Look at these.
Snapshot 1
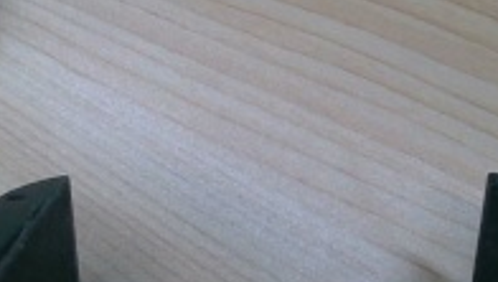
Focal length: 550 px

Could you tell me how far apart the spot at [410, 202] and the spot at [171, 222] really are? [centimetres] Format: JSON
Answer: {"answer_cm": 5.1}
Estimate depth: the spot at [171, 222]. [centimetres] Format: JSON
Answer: {"answer_cm": 11.3}
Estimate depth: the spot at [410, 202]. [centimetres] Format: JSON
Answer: {"answer_cm": 12.0}
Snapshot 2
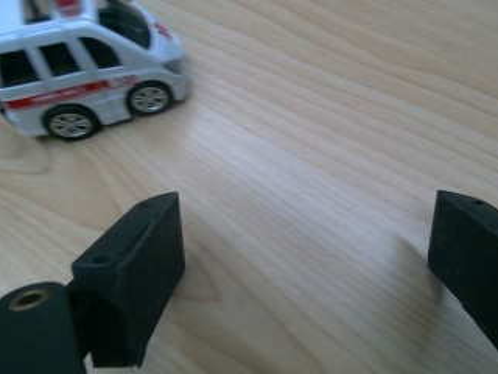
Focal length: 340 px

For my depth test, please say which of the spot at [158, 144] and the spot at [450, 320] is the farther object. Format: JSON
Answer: {"answer": "spot at [158, 144]"}
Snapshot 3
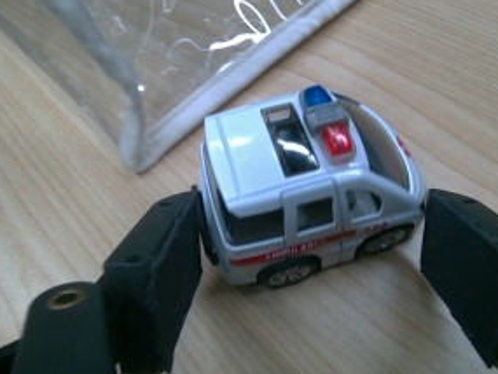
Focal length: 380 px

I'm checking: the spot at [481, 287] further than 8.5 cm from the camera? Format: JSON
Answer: {"answer": false}
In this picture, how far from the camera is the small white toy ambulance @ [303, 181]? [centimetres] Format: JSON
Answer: {"answer_cm": 7.8}
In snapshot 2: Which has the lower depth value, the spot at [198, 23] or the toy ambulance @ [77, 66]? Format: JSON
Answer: {"answer": "toy ambulance @ [77, 66]"}
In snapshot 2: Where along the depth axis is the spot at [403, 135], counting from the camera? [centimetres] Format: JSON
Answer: {"answer_cm": 12.7}
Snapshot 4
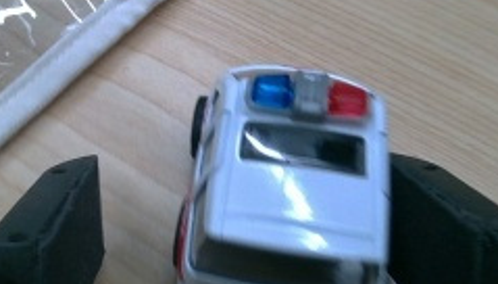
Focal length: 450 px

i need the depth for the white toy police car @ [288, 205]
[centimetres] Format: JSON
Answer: {"answer_cm": 8.4}
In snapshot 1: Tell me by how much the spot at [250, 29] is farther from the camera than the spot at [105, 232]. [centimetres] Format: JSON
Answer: {"answer_cm": 3.3}
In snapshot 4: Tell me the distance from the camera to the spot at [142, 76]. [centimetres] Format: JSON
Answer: {"answer_cm": 13.3}
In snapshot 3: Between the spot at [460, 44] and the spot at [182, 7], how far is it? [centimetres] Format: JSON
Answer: {"answer_cm": 12.7}
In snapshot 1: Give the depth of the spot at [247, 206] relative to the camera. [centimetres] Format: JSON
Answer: {"answer_cm": 11.6}
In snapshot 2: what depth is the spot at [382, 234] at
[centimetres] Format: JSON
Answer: {"answer_cm": 10.8}
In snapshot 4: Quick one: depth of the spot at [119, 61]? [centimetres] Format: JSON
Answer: {"answer_cm": 13.4}
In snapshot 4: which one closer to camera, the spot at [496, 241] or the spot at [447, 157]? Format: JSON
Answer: {"answer": "spot at [496, 241]"}
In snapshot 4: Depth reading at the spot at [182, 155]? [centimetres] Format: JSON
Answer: {"answer_cm": 12.1}
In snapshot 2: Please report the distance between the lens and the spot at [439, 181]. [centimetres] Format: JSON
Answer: {"answer_cm": 11.7}
